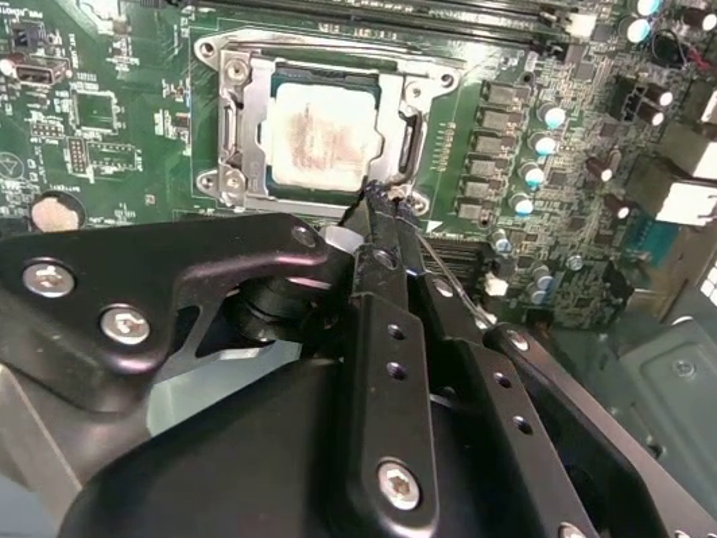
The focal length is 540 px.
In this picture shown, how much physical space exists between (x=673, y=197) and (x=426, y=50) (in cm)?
11.3

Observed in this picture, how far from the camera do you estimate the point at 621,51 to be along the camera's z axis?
207 mm

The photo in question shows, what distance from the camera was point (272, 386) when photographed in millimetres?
78

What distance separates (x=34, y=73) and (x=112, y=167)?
1.85 inches

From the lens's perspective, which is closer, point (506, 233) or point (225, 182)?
point (225, 182)

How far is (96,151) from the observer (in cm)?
22.0

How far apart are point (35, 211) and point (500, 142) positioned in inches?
7.97

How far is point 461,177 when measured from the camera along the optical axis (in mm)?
234

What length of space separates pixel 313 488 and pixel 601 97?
20.8 centimetres

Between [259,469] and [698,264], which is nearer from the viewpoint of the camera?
[259,469]

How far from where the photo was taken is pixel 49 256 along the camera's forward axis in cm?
7.2

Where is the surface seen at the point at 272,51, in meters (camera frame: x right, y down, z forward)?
(-0.032, -0.082, 0.198)

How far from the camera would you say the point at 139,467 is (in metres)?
0.06

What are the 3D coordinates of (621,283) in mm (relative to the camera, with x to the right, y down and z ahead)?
(123, 7, 252)

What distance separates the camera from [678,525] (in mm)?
83

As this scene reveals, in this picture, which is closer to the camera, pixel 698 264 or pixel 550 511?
pixel 550 511

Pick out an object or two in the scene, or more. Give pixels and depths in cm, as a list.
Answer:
- cpu cover (233, 127): 21.1 cm

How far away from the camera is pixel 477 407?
0.287ft
